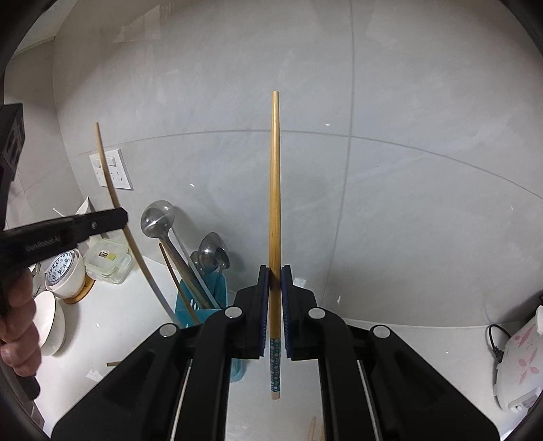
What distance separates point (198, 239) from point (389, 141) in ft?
1.096

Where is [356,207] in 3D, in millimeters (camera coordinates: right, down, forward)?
(90, -15, 224)

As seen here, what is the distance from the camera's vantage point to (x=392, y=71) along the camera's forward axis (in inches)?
5.03

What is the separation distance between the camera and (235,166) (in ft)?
0.800

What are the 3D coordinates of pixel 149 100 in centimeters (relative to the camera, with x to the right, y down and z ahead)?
(-17.8, -16.8, 21.8)

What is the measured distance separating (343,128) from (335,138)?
1.4 cm

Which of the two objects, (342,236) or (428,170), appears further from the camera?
(342,236)

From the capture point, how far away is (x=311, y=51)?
0.141 m

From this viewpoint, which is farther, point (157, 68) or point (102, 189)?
point (102, 189)

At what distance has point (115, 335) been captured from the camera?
12.62 inches

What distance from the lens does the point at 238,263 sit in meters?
0.363

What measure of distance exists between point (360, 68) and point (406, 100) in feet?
0.164

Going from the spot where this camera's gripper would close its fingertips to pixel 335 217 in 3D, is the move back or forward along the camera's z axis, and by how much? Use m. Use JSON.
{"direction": "forward", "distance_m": 0.113}

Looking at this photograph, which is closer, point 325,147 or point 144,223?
point 325,147

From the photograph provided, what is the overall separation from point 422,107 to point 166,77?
29.0 centimetres

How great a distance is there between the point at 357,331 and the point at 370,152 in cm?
17.0

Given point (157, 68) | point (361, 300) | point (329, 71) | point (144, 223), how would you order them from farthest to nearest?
1. point (361, 300)
2. point (144, 223)
3. point (157, 68)
4. point (329, 71)

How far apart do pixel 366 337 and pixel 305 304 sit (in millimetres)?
30

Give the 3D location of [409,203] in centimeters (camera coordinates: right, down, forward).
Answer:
(14.7, -1.9, 19.7)

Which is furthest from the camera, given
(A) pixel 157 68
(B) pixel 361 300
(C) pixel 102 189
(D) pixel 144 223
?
(C) pixel 102 189

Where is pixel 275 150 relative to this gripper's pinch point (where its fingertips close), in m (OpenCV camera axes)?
(-0.002, -0.088, 0.017)

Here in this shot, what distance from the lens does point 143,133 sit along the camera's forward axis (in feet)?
0.839

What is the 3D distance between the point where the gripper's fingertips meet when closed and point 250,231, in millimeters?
179

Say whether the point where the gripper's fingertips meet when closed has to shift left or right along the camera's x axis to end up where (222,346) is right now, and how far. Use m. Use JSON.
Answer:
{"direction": "left", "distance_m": 0.018}

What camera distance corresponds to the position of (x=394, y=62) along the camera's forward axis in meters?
0.122

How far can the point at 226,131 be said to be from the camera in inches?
8.60

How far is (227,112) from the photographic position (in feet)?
0.669
